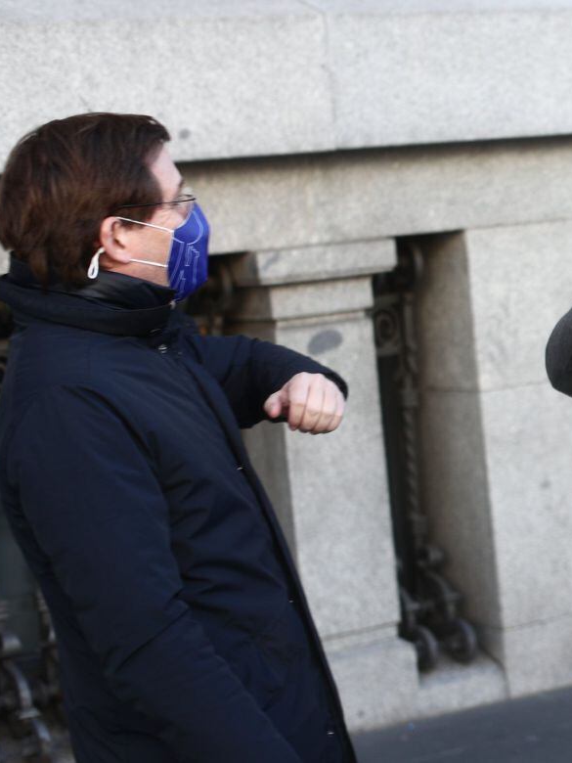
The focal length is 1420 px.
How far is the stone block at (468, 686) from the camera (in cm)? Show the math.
Endpoints: (417, 698), (505, 680)
Physical size: about 33.9 cm
Size in pixels = sqrt((505 - 417)^2 + (698 - 680)^2) = 90 px
Depth = focal length * physical size / size in pixels = 1420 * 33.9 / 90 = 534.9 cm
